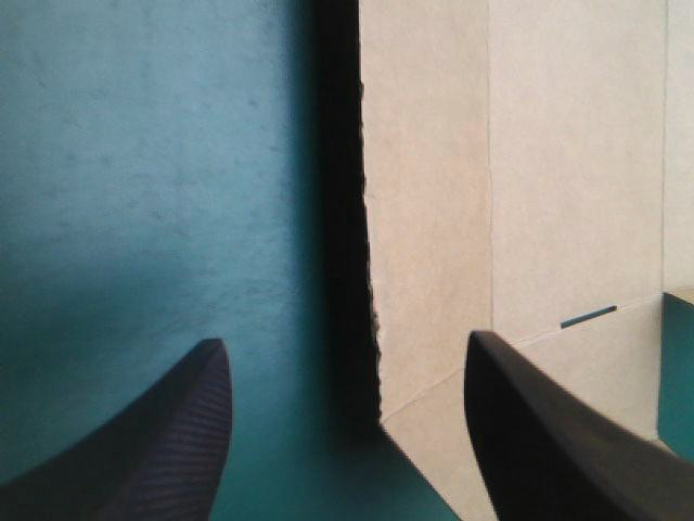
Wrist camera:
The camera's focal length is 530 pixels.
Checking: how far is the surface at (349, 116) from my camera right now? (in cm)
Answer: 21.8 centimeters
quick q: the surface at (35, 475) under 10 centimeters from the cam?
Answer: yep
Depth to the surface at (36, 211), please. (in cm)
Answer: 15.5 centimeters
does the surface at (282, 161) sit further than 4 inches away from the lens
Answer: yep
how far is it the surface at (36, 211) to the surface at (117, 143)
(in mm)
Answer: 30 millimeters
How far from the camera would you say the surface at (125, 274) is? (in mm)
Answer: 171 millimeters
